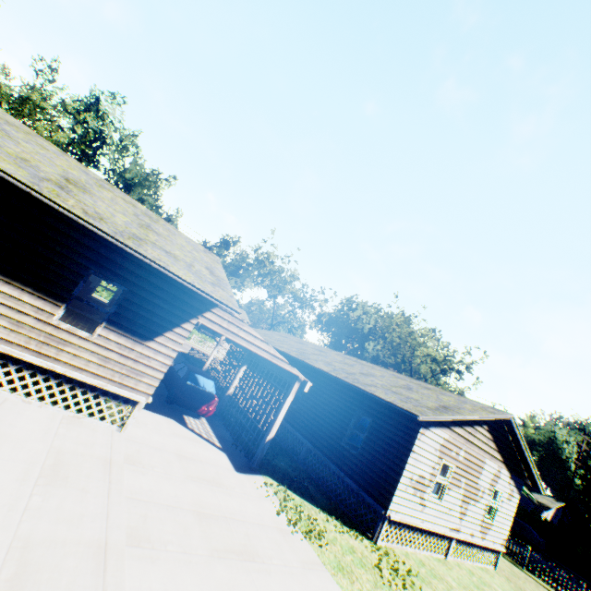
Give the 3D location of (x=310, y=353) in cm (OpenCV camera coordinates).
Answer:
(102, 387, 1980)

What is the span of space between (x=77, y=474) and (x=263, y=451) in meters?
6.25

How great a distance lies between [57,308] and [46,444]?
3.14 meters

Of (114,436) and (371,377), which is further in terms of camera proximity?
(371,377)

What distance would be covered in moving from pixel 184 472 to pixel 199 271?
18.8ft

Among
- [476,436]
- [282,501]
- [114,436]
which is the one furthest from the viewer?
[476,436]

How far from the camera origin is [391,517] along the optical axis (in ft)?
33.8

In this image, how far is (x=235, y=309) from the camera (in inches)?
330

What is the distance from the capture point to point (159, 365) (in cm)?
870

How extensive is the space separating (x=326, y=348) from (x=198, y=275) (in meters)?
17.5

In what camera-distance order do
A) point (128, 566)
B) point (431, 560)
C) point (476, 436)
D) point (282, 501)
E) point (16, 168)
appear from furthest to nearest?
1. point (476, 436)
2. point (431, 560)
3. point (282, 501)
4. point (16, 168)
5. point (128, 566)

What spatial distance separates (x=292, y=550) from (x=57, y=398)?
277 inches

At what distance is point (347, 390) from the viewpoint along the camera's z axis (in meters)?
14.5

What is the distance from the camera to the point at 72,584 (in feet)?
12.9

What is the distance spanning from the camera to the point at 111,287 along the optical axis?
3850 centimetres

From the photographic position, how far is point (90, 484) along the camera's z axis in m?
5.82

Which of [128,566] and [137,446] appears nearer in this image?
[128,566]

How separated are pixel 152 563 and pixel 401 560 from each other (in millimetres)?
9118

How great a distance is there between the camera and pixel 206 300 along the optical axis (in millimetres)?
9281

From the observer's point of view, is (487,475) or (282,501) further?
(487,475)

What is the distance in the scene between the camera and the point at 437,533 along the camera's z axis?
12117mm

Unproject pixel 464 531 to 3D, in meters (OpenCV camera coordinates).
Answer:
(7.46, 10.39, 13.02)

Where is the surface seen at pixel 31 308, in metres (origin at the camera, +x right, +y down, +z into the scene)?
(-6.41, 0.33, 7.18)
